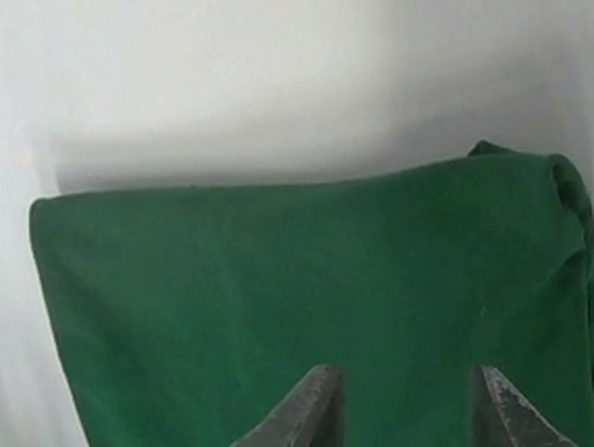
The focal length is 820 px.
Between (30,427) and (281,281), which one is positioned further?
(30,427)

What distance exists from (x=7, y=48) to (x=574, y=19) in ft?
0.878

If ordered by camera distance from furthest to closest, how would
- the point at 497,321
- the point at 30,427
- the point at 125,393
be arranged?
the point at 30,427
the point at 125,393
the point at 497,321

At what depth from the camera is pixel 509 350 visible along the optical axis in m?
0.270

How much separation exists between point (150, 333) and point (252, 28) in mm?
136

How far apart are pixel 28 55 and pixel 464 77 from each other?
216mm

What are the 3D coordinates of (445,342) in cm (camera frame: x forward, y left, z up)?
(28.2, -5.2, -4.2)

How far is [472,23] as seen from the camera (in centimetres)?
27.9

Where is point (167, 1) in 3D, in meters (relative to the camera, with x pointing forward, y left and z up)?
(0.351, 0.051, 0.089)

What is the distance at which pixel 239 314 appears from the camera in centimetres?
33.5

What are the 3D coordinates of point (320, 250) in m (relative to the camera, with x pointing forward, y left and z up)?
(0.310, -0.009, -0.010)

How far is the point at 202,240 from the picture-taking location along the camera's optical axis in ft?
1.123

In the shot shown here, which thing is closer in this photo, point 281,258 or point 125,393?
point 281,258

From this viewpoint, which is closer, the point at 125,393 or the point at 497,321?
the point at 497,321

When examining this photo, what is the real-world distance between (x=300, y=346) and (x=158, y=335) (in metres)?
0.076

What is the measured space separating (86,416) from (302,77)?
0.184 m

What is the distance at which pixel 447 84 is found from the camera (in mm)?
288

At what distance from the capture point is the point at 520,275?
0.271 meters

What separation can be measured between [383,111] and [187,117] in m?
0.092

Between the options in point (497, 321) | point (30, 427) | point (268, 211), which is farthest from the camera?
point (30, 427)

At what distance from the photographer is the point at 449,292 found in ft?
0.925

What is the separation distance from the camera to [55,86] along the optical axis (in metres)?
0.396

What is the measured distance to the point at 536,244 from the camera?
10.45 inches
